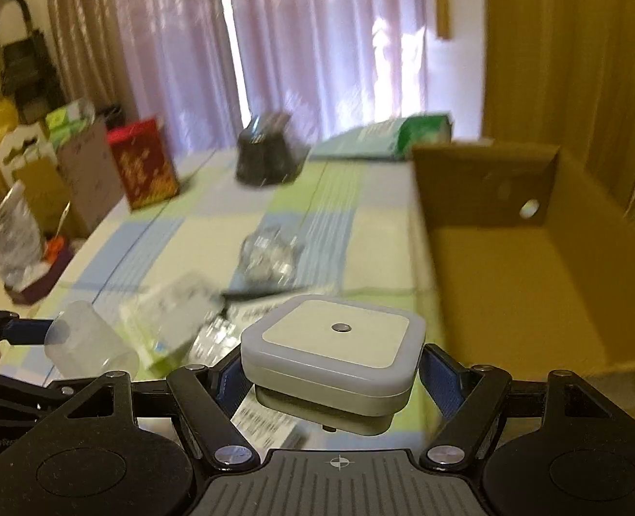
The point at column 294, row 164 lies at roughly 26 in from the camera.
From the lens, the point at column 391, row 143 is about 25 in away.
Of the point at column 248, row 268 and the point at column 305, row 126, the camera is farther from the point at column 305, row 126.
